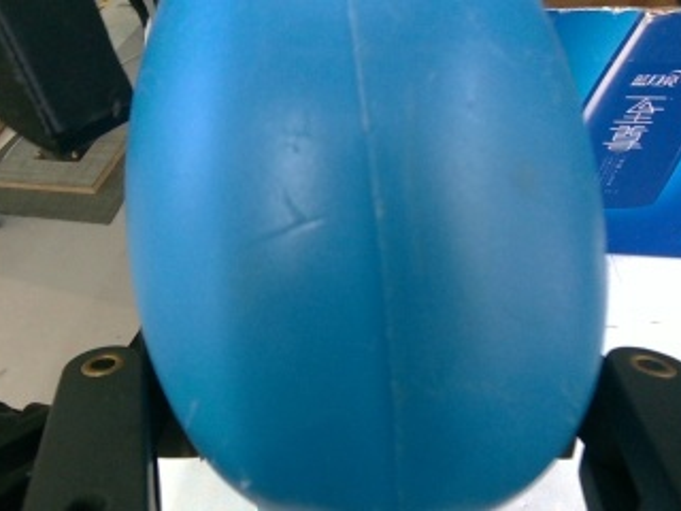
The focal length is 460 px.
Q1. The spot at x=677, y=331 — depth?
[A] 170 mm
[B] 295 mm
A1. [B]

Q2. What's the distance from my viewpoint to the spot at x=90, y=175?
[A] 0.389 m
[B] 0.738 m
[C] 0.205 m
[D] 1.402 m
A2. [D]

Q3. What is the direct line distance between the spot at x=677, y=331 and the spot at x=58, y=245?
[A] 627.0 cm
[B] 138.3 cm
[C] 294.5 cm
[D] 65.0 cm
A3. [B]

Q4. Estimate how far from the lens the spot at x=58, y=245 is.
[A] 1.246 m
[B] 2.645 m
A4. [A]

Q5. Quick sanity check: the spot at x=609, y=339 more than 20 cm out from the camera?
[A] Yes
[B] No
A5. [A]

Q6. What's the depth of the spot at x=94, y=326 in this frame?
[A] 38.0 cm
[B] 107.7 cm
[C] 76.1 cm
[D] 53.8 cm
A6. [B]

